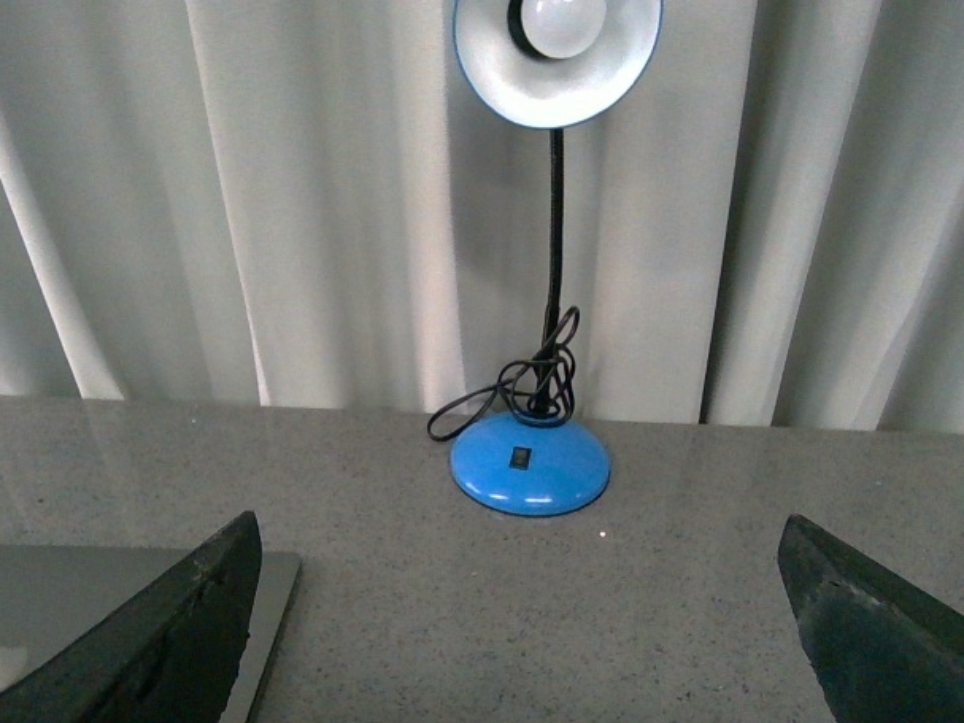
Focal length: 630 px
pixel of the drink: no drink visible
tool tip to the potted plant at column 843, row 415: not found
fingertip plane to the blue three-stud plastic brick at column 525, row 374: no blue three-stud plastic brick in view
